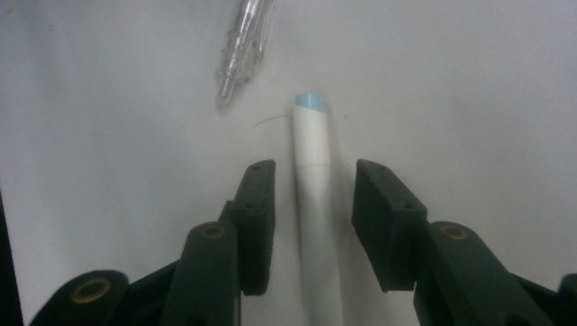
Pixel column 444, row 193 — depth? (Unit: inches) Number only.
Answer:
4.5
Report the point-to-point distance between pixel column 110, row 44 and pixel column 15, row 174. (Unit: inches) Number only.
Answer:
2.7
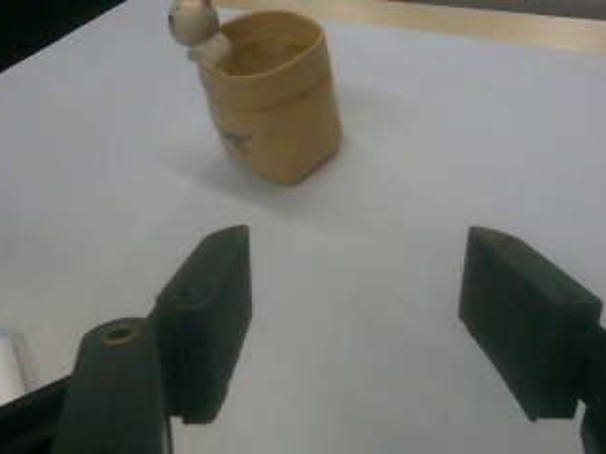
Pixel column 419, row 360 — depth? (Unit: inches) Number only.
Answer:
6.9
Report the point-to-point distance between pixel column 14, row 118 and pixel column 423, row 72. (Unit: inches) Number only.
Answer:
14.5
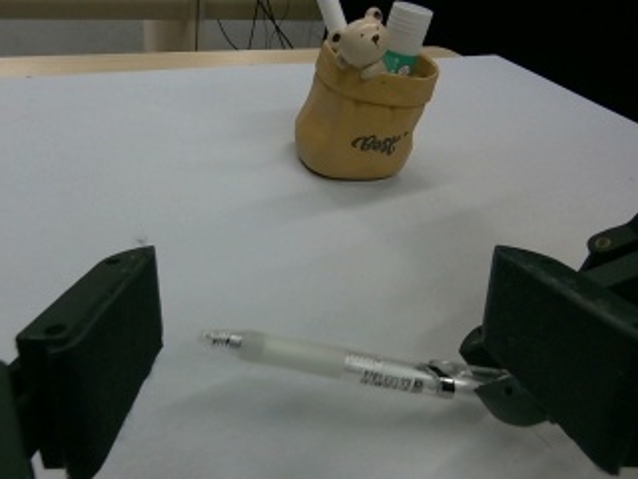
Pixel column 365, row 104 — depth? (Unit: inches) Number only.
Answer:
10.5
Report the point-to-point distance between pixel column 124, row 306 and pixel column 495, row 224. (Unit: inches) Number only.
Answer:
10.9
